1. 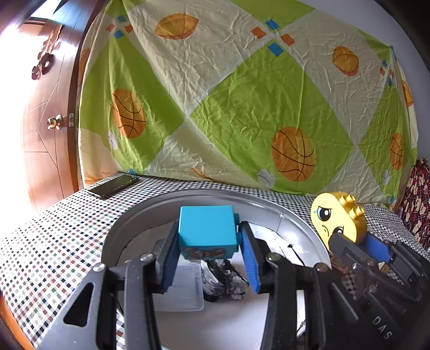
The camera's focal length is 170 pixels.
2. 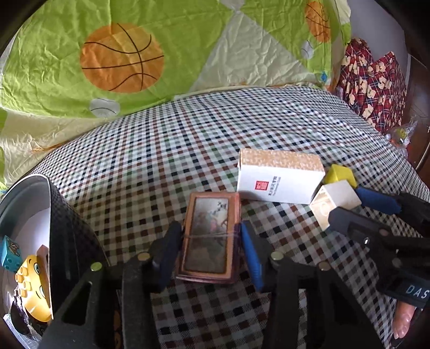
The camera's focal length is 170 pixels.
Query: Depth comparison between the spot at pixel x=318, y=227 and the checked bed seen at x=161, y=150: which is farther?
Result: checked bed seen at x=161, y=150
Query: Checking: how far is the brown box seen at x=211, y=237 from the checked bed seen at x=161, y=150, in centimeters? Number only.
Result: 14.6
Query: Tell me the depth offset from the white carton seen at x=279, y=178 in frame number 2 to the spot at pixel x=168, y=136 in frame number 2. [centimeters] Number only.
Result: 10.5
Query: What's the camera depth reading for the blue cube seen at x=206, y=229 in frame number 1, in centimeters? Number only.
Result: 10.6
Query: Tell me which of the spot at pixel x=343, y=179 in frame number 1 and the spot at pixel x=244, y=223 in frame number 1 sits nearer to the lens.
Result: spot at pixel x=244, y=223 in frame number 1
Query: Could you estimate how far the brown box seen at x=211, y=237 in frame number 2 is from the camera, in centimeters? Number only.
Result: 11.3
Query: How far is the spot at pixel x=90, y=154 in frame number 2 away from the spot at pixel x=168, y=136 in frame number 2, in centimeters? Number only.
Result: 14.7
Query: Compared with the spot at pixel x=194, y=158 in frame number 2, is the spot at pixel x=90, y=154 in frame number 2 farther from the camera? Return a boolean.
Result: true
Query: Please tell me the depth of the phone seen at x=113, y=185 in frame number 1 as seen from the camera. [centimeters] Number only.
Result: 41.0
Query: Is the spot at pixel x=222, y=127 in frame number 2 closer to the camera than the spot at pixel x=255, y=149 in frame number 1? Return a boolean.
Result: true
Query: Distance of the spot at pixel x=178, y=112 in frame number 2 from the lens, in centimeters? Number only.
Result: 28.0
